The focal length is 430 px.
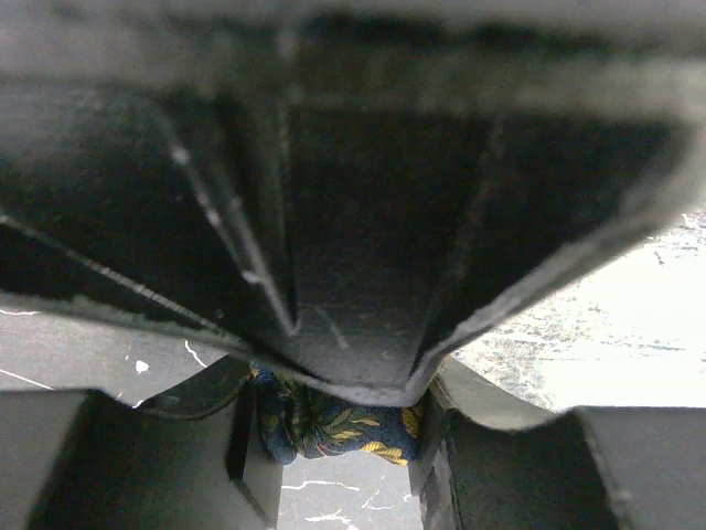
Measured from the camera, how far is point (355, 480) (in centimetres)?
19.2

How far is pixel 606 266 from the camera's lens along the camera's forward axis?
16.2 cm

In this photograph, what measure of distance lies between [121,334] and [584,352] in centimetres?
18.1

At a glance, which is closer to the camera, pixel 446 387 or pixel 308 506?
pixel 446 387

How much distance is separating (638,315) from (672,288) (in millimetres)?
16

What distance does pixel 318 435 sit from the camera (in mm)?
102

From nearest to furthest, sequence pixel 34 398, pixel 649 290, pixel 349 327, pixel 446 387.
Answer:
pixel 34 398, pixel 349 327, pixel 446 387, pixel 649 290

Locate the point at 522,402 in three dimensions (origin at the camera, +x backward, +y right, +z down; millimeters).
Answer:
(-77, 30, 24)

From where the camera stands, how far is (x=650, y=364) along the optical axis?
182mm

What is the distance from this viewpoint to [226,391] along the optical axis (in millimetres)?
80

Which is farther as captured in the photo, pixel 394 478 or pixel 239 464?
pixel 394 478

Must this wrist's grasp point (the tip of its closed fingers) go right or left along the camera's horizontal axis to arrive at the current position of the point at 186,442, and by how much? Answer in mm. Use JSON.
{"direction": "left", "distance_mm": 17}

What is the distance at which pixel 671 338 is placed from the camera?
6.99 inches

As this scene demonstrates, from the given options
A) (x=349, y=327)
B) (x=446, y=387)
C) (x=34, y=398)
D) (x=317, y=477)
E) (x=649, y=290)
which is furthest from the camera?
(x=317, y=477)

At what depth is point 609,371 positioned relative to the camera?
18.2cm

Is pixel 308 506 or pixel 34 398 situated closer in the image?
pixel 34 398

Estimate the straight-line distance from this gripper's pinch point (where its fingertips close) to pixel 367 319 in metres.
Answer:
0.09

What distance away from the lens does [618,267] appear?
162 mm

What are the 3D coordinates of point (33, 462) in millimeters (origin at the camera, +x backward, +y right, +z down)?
(-30, -23, 14)

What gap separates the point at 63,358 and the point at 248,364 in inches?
4.07

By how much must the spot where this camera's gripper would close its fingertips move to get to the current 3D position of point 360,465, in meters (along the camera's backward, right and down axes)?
(-0.039, 0.004, 0.067)

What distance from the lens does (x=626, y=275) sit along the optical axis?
0.16 meters

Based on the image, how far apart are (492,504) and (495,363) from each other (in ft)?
0.40

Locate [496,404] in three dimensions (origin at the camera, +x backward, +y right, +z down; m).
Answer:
(-0.074, 0.025, 0.024)

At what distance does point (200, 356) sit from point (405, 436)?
0.300ft

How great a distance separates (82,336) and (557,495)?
162 millimetres

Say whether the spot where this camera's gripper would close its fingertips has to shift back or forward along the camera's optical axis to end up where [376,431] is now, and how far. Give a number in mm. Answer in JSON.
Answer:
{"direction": "back", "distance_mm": 49}
